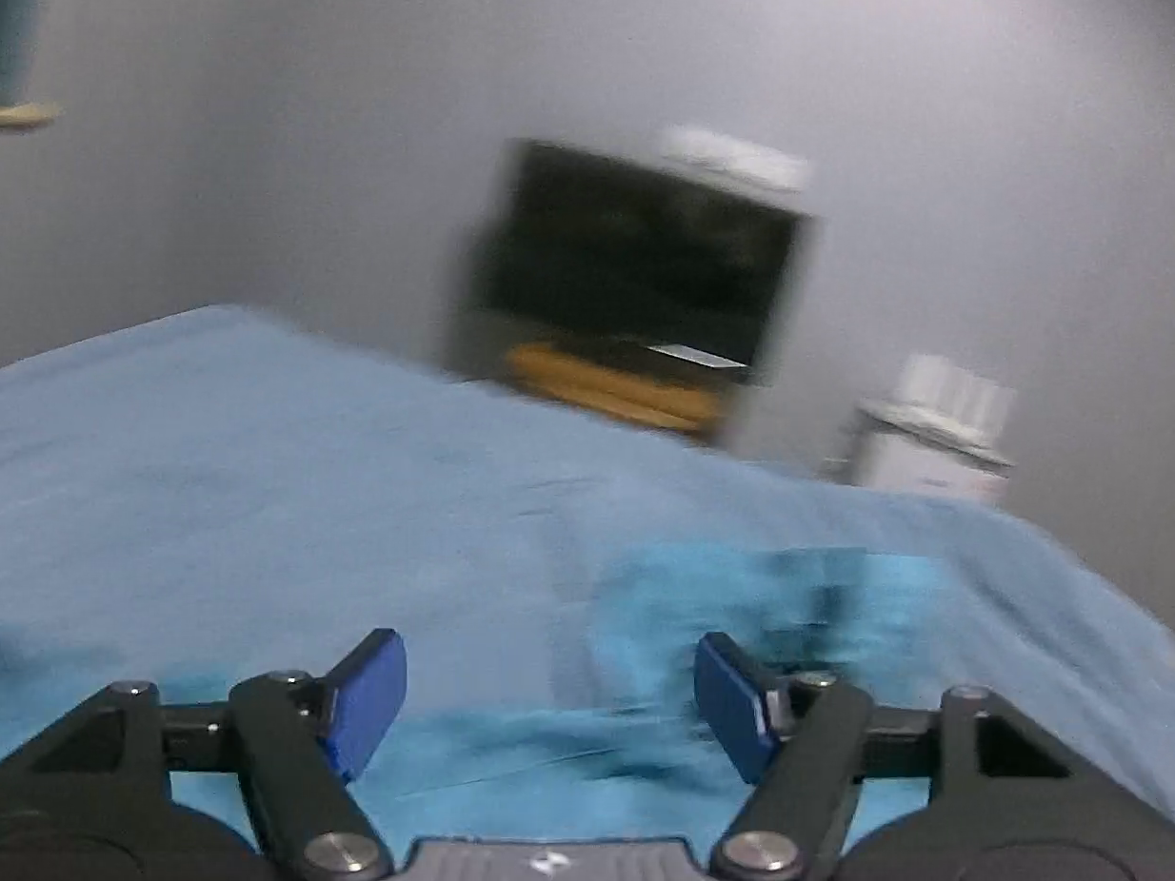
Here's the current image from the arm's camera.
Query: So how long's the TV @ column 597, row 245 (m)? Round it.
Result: 0.7 m
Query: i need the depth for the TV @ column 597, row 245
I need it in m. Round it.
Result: 1.7 m
